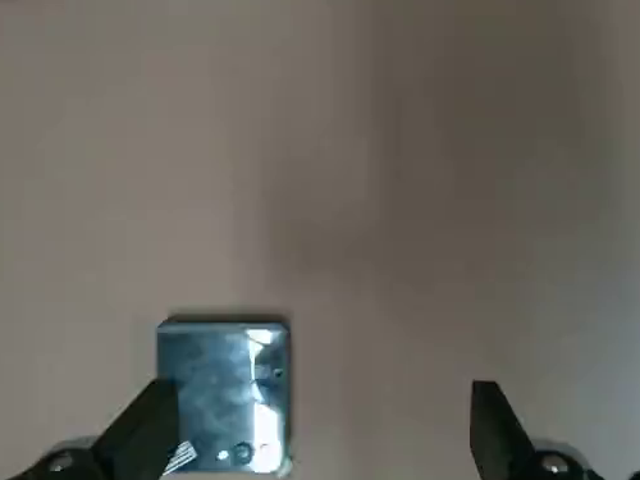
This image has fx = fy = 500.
(1) what is distance of the spot at (19, 172) to the camera
Measure in m.
Solution: about 0.296m
(2) distance from camera to the spot at (568, 3) in m?
Solution: about 0.278m
(3) What distance is the spot at (540, 165) from the camera at in m?
Solution: about 0.280m
(4) For this image, determine the depth of the spot at (376, 160). Measure in m.
Solution: about 0.285m
(5) How much distance lies between the spot at (19, 172) and the spot at (535, 370), point to point in m?
Solution: about 0.320m
(6) Need depth of the spot at (535, 370) from the camera. Measure in m.
Solution: about 0.281m
(7) Say the depth of the spot at (238, 39). Measure in m.
Solution: about 0.288m
